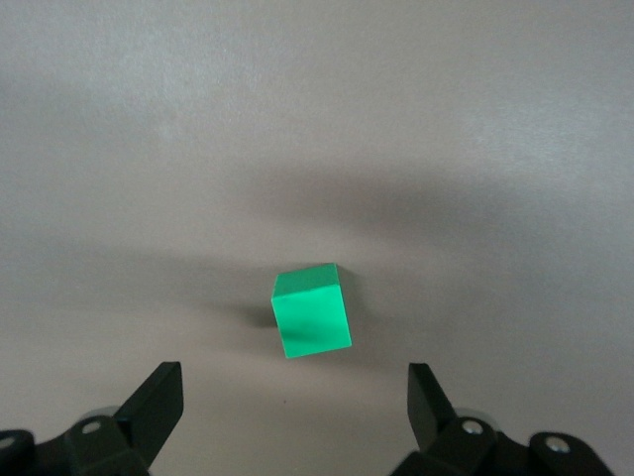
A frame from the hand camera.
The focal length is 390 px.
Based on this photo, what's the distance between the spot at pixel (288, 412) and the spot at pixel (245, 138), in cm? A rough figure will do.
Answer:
~15 cm
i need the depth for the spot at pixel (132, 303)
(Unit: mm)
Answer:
It's roughly 202 mm from the lens.
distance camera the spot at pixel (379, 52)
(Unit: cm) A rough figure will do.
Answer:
The camera is 17 cm from the spot at pixel (379, 52).
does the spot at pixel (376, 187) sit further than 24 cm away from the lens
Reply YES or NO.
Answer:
NO
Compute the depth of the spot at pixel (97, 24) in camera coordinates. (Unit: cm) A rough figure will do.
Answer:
17 cm from the camera.
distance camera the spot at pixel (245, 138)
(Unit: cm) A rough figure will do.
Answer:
Roughly 18 cm from the viewpoint.
